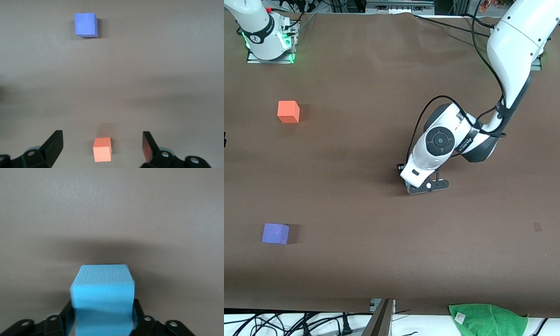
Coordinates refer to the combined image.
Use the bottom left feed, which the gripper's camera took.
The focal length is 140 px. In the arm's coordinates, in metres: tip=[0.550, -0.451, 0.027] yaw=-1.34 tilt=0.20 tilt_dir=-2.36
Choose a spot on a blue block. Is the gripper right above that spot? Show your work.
Blue block: pixel (102, 299)
Where the gripper would land: (104, 304)
Offset right in the image ~ -0.002 m
Offset up in the image ~ 0.025 m
Image right, in the arm's axes = (cos(yaw), sin(yaw)) = (cos(-1.34), sin(-1.34)) = (0.229, -0.973)
Image up, in the arm's axes = (-sin(yaw), cos(yaw)) = (0.973, 0.229)
Move = offset right * image right + offset up * image up = -0.002 * (0.229, -0.973) + 0.025 * (0.973, 0.229) = (0.024, 0.008) m
New position = tip + move = (0.550, -0.451) + (0.024, 0.008) = (0.574, -0.443) m
Length of the move = sqrt(0.024**2 + 0.008**2) = 0.025 m
Lined up (within 0.02 m)? 0.025 >= 0.02, so no
